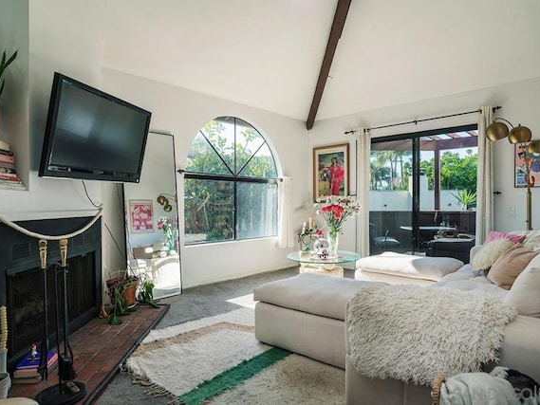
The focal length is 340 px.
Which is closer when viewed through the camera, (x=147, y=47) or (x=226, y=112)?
(x=147, y=47)

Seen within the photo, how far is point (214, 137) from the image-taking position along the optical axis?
4.97 metres

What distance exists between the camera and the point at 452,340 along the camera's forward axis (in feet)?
4.71

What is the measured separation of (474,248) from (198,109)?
374cm

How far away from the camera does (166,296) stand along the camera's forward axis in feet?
13.2

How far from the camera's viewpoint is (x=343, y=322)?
2249mm

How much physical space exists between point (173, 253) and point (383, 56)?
12.6 feet

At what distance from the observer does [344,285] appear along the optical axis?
2.60 m

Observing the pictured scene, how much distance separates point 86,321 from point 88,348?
596 mm

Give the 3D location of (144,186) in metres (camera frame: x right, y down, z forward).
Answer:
(-1.46, -0.19, 4.01)

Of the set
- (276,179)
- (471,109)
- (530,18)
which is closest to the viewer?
(530,18)

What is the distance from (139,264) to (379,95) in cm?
416

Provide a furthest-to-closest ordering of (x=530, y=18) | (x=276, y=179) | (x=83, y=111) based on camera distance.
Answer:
(x=276, y=179) > (x=530, y=18) > (x=83, y=111)

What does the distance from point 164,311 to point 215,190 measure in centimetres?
201

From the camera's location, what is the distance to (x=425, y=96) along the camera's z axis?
4938 mm

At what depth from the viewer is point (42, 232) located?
246cm

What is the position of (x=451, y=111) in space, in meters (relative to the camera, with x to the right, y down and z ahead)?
(2.49, -1.25, 4.73)

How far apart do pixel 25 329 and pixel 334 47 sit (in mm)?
4744

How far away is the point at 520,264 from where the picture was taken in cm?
240

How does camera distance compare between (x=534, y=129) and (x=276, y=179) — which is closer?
(x=534, y=129)

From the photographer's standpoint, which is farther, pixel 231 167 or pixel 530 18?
pixel 231 167

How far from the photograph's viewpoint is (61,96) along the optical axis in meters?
2.36

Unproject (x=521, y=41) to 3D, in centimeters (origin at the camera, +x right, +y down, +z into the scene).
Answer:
(285, -183, 390)
